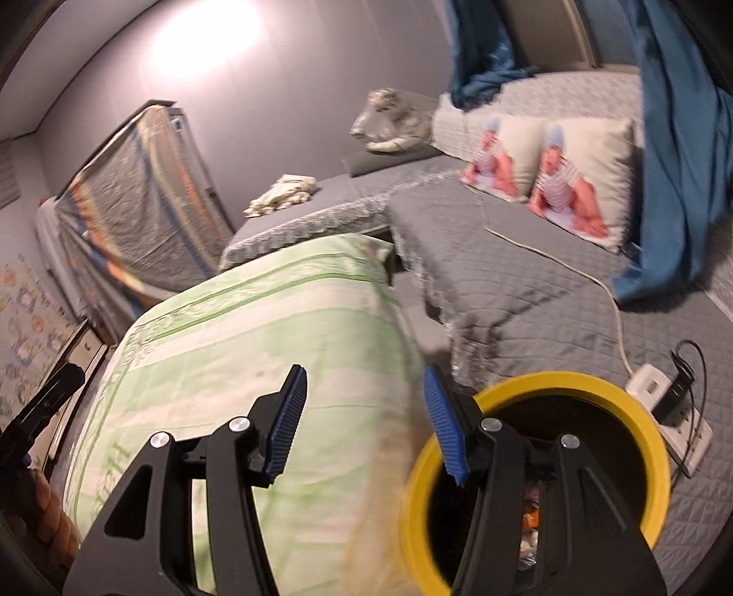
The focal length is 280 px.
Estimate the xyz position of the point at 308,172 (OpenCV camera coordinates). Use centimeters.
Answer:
(-46.6, -101.3, 207.7)

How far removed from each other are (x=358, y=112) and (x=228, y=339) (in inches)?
82.08

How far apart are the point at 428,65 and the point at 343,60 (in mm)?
688

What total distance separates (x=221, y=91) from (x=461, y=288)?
2344mm

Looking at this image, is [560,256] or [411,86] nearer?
[560,256]

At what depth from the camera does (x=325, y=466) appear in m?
0.22

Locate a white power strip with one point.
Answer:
(695,446)

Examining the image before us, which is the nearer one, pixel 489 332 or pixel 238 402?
pixel 238 402

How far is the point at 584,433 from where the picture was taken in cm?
22.1

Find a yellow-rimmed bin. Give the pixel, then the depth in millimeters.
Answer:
(572,385), 228 millimeters

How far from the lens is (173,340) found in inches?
19.81

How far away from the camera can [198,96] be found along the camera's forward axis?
1544mm

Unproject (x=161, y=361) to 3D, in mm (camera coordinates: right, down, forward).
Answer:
(-416, 130, 452)

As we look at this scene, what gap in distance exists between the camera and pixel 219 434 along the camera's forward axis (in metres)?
0.07

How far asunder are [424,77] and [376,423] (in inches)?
96.59

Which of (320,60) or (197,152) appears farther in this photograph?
(197,152)

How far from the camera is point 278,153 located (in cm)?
195.7

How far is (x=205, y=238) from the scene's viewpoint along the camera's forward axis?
1.75 meters

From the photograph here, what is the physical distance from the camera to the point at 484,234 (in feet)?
2.40
